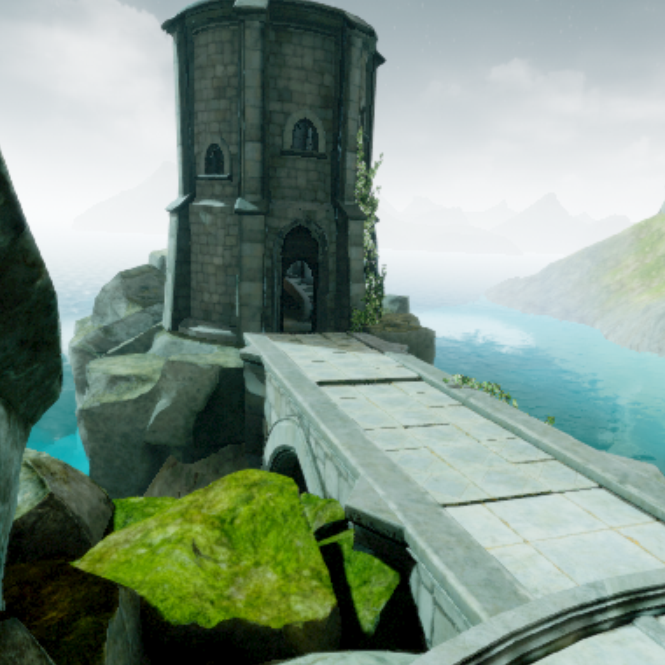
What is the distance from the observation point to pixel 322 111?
18.5 metres

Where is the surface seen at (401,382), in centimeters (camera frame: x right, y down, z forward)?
(170, 125, 1350)

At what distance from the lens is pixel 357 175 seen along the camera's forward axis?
19600 mm

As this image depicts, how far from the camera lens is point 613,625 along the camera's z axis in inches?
192

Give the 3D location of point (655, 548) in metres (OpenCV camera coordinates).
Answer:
(3.92, 2.62, 6.45)

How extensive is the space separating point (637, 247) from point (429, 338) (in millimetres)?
56034

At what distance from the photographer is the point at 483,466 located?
867cm

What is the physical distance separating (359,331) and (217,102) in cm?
848

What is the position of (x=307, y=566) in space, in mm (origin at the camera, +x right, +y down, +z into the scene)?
(-298, 2823, 6509)

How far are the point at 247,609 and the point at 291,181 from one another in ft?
49.2

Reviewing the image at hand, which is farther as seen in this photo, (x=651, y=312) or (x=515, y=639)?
(x=651, y=312)

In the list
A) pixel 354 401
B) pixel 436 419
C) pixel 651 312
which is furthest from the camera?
pixel 651 312

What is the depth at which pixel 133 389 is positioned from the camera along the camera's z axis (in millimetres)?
17360

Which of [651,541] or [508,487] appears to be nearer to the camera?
[651,541]

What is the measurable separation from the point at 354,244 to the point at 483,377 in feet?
127

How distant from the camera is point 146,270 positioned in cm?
2385

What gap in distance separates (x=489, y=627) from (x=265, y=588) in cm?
261

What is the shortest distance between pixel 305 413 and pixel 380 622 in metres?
5.06

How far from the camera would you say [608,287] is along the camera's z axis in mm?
61712

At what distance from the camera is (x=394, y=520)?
6517mm

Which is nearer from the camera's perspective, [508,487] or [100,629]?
[100,629]

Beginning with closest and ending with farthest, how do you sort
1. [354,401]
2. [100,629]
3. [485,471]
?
[100,629] → [485,471] → [354,401]

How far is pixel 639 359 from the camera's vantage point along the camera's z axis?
44677 millimetres
